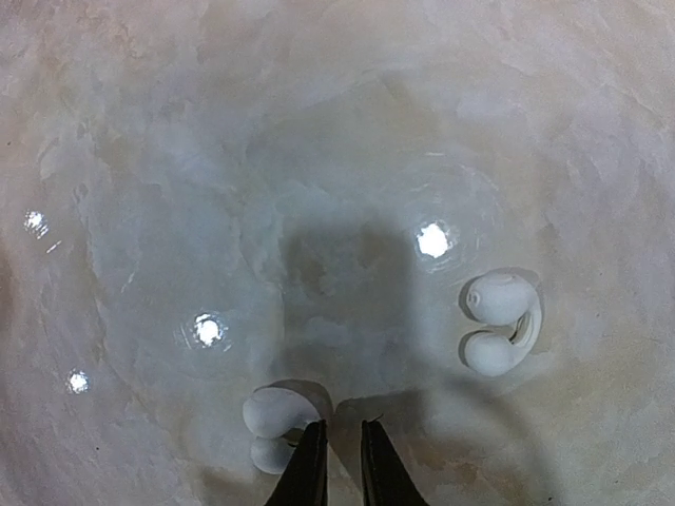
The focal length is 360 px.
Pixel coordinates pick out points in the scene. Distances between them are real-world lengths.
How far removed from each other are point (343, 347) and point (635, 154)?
11.5 cm

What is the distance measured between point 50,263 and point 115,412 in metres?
0.07

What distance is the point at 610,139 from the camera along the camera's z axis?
9.0 centimetres

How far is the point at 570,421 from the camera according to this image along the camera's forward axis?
0.09 m

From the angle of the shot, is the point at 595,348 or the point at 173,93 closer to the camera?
the point at 595,348

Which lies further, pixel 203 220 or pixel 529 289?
pixel 203 220

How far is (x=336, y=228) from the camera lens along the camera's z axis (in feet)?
0.34

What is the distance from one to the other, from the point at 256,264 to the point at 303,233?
0.02 meters

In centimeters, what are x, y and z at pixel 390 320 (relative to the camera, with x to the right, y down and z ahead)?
(1.4, 1.9, 9.9)

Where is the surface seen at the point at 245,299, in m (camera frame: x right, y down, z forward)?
(-0.028, 0.015, 0.105)

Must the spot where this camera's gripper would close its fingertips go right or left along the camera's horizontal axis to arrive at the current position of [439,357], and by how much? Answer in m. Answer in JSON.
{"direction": "right", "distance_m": 0.027}

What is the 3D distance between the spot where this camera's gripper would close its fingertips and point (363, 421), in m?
0.008

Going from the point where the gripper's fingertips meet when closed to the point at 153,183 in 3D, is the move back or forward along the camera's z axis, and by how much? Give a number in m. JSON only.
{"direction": "forward", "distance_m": 0.019}

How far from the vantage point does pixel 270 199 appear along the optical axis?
0.11 m

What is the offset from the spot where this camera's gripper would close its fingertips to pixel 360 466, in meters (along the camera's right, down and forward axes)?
(0.005, 0.014, 0.005)

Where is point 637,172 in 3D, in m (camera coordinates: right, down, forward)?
(0.099, -0.026, 0.089)

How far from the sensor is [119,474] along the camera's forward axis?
11.1 cm

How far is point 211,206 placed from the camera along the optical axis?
0.11m

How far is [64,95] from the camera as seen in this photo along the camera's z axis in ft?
0.41

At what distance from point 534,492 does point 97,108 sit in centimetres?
22.0

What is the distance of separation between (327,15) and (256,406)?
0.13 meters

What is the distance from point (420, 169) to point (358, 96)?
0.098 feet

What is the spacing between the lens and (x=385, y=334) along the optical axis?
0.10 meters

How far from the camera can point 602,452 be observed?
0.09m
